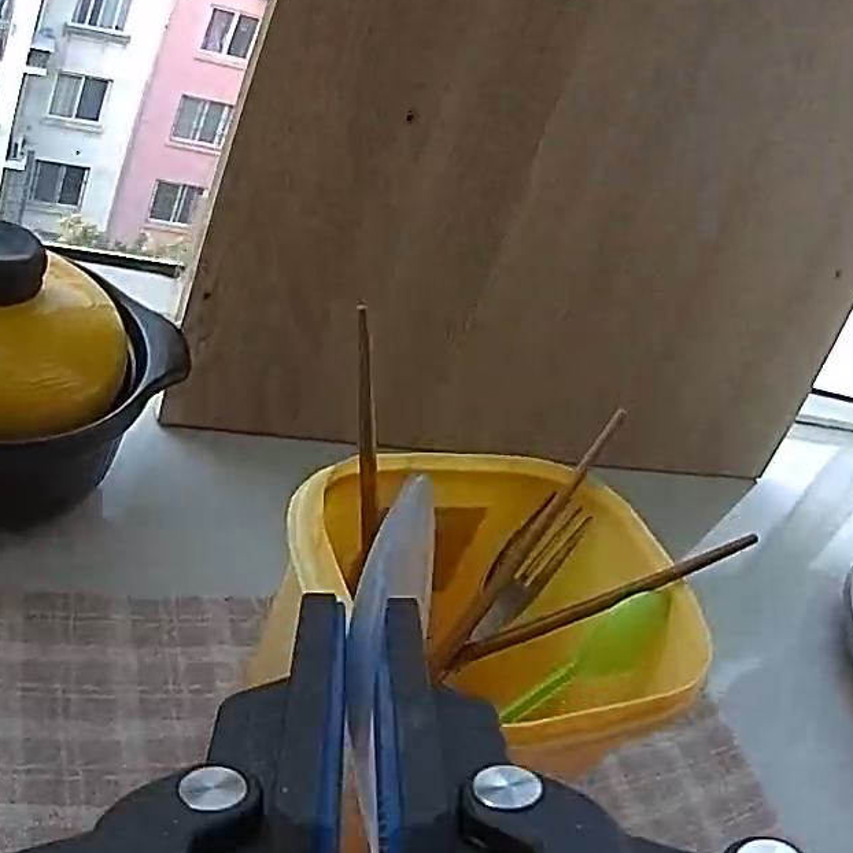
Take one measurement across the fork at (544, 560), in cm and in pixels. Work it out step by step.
Physical span ≈ 6.4 cm
Edges: (486, 635), (586, 509)
Apparent span = √((586 − 486)² + (635 − 509)²) = 161 px
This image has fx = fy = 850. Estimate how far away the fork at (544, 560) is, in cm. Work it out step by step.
Depth = focal length × physical span / apparent span = 850 × 6.4 / 161 = 33.8 cm
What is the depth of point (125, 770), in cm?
30.7
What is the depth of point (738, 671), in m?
0.494
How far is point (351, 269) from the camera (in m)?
0.473
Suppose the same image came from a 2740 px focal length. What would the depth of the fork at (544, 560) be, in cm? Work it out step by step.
Depth = focal length × physical span / apparent span = 2740 × 6.4 / 161 = 108.9 cm
